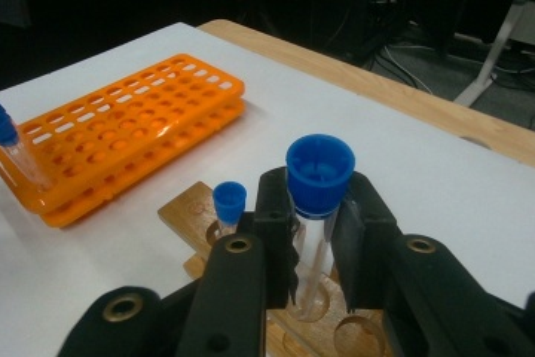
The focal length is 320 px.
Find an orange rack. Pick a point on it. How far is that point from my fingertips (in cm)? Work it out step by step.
Where the fingertips would meet: pixel (304, 196), depth ≈ 11.2 cm
Orange rack: pixel (101, 142), depth ≈ 30.7 cm
Forward = object depth - fingertip depth = 30.7 - 11.2 = 19.5 cm
Right of the fingertips ≈ -17.8 cm
Down from the fingertips ≈ -4.1 cm
Distance = √(forward² + right² + down²) = √(19.5² + (-17.8)² + (-4.1)²) = 26.7 cm
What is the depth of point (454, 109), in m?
0.443
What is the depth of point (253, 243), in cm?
6.8
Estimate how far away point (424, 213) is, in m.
0.300
